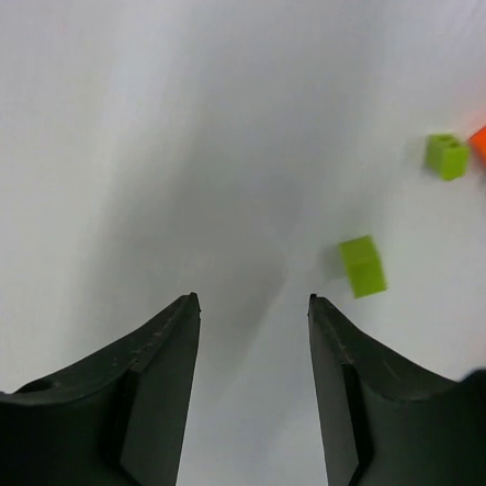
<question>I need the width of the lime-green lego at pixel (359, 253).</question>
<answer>1.2 cm.</answer>
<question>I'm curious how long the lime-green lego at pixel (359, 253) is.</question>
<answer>2.1 cm.</answer>
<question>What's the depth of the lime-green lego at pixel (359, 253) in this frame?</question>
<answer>15.9 cm.</answer>
